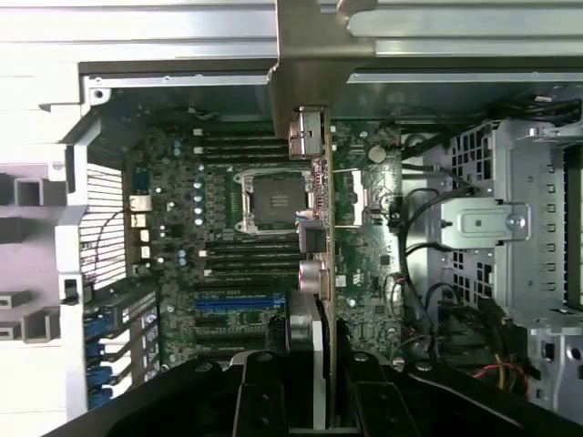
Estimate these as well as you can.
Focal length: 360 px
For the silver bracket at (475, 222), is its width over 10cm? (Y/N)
N

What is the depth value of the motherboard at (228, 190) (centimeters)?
about 41.1cm

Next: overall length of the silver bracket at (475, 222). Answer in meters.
about 0.085m

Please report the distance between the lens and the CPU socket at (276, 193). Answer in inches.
about 16.2in

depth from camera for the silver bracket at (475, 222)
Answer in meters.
about 0.338m

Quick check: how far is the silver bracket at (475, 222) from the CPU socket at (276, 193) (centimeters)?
about 20.7cm

